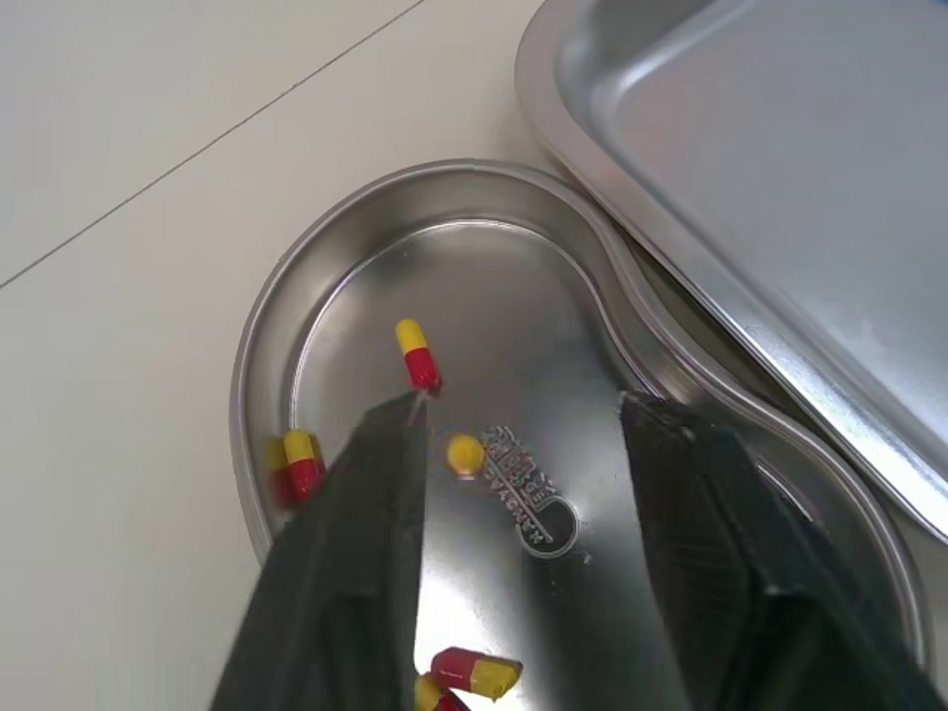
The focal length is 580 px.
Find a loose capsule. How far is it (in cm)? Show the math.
Location: (467, 455)
Edges: (465, 434), (465, 479)
Size in pixels = 479 - 434 = 45 px
Real size ≈ 1.2 cm
Distance from the camera = focal length * real size / size in pixels = 580 * 1.2 / 45 = 15.5 cm
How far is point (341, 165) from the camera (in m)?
0.201
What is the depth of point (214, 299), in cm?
18.8
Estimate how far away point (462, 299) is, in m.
0.172
